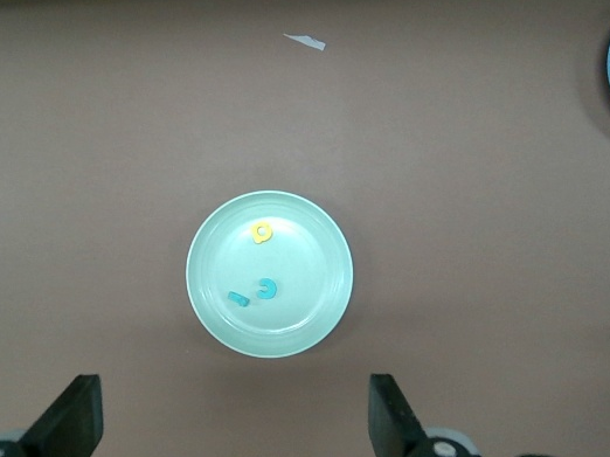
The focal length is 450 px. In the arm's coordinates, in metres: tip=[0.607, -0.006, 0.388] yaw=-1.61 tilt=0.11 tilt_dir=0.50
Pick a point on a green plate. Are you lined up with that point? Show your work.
Green plate: pixel (268, 261)
Spot straight below the gripper: (275, 265)
Offset right in the image ≈ -0.009 m
Offset up in the image ≈ 0.006 m
Image right, in the arm's axes = (cos(yaw), sin(yaw)) = (cos(-1.61), sin(-1.61)) = (-0.039, -0.999)
Image up, in the arm's axes = (-sin(yaw), cos(yaw)) = (0.999, -0.039)
Move = offset right * image right + offset up * image up = -0.009 * (-0.039, -0.999) + 0.006 * (0.999, -0.039) = (0.006, 0.009) m
New position = tip + move = (0.607, -0.006) + (0.006, 0.009) = (0.613, 0.003) m
Length of the move = sqrt(0.006^2 + 0.009^2) = 0.011 m
Lined up (within 0.02 m)? 0.011 < 0.02, so yes
